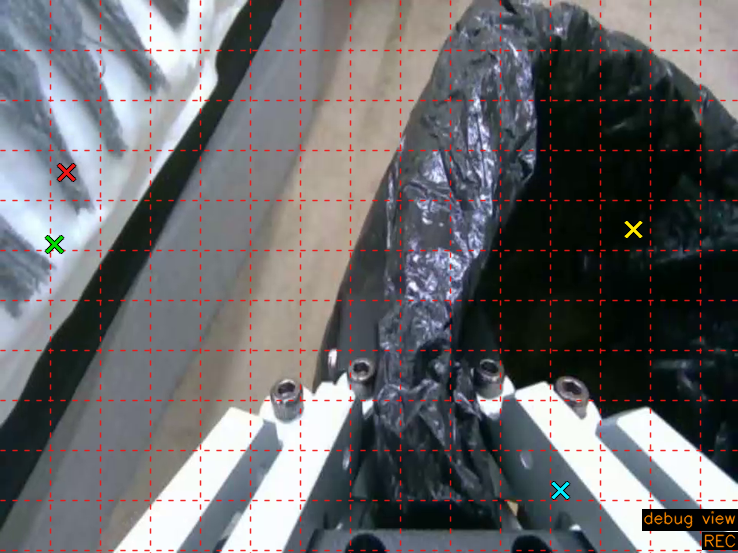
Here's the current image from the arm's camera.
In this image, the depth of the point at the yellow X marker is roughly 7.5 in.
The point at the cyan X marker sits 2.9 in from the camera.
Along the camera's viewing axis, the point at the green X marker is 10.9 in out.
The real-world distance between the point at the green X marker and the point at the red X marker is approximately 1.6 in.
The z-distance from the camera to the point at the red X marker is 11.0 in.
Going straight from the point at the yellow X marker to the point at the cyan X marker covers 6.2 in.
